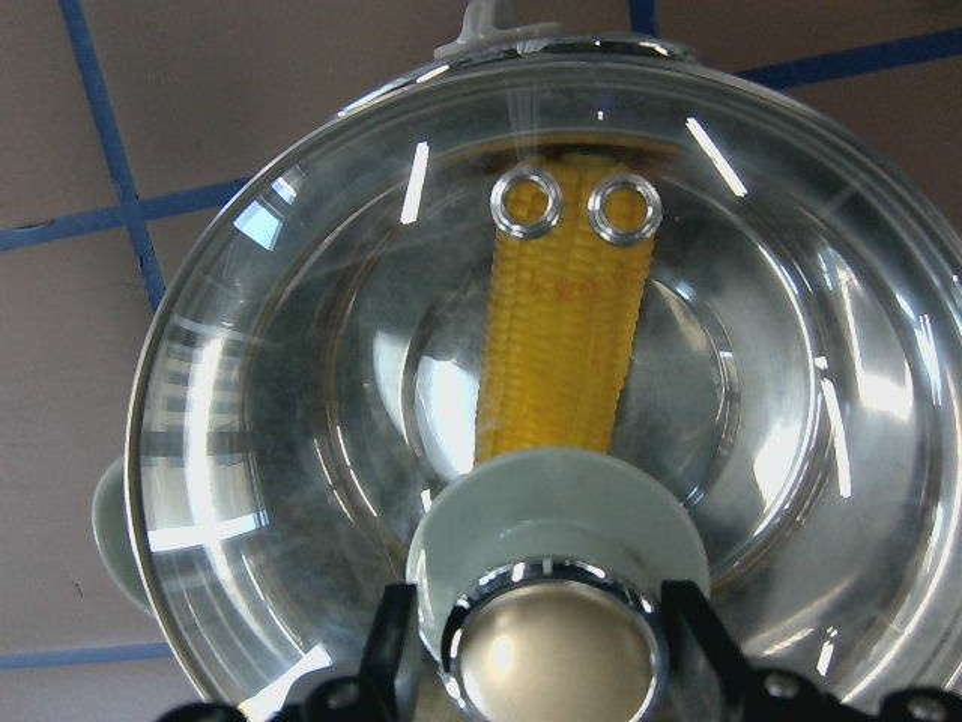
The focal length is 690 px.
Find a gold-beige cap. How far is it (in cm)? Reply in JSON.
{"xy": [559, 653], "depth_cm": 12.8}
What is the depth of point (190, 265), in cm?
18.3
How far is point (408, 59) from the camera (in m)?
0.290
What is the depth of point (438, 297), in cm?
25.2
